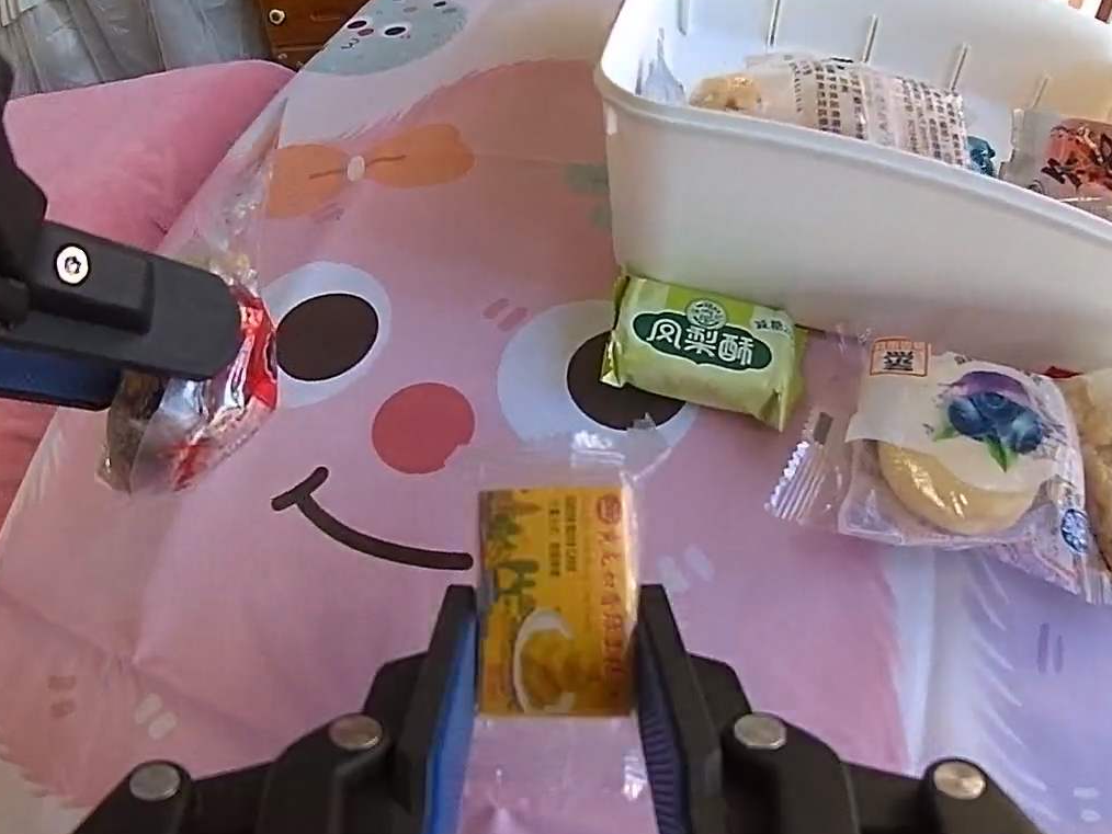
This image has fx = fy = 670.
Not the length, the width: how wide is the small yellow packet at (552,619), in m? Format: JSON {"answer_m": 0.026}
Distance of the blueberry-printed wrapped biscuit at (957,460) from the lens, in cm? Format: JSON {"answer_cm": 16.7}
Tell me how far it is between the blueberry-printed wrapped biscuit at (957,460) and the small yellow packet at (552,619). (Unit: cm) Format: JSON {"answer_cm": 13.1}
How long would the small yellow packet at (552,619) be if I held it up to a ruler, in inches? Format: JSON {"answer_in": 1.6}
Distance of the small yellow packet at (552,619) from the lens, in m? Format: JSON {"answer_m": 0.110}
